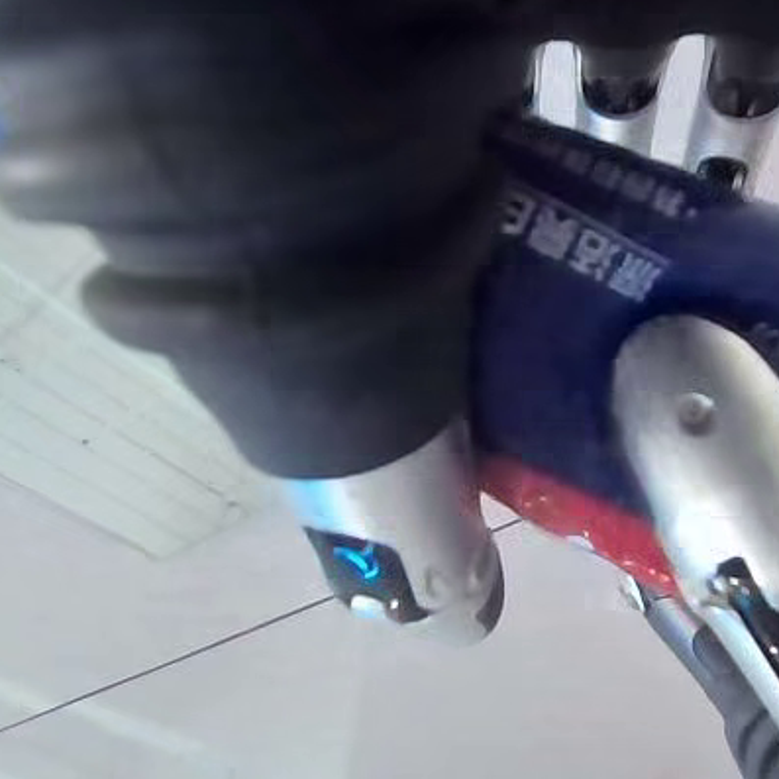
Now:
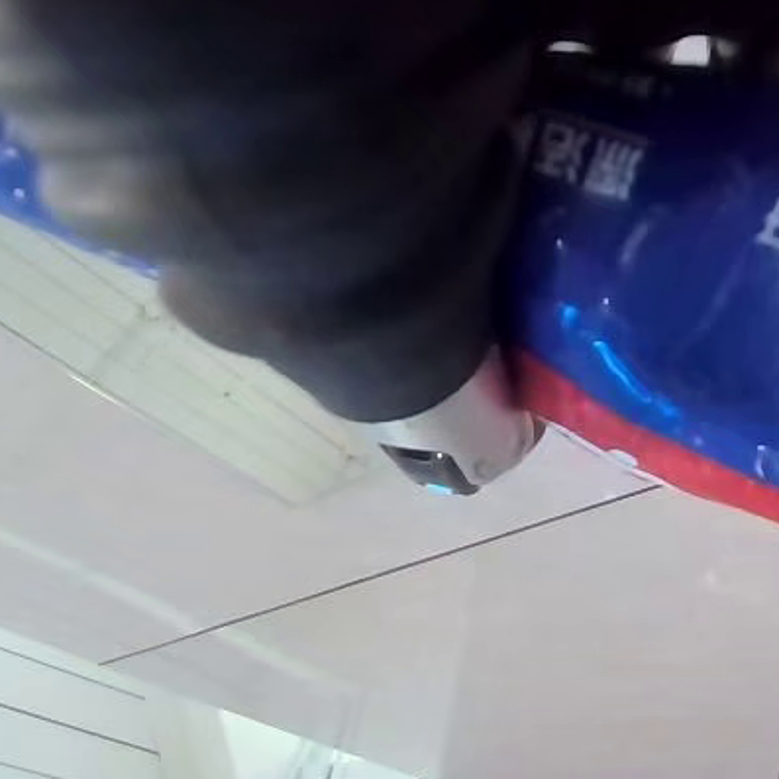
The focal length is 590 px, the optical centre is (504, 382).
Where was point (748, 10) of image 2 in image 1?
on the gripper
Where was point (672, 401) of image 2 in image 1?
moved
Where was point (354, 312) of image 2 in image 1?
on the gripper
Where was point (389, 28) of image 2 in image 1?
on the gripper
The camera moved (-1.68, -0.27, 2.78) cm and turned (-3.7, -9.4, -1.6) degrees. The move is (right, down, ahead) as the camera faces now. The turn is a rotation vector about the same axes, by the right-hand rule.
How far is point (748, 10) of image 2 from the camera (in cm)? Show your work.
In image 1: it moves with the camera, so can't triangulate
Estimated depth ~ 7.3 cm
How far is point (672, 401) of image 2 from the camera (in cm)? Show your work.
In image 1: it moved, so can't triangulate
Estimated depth ~ 7.7 cm
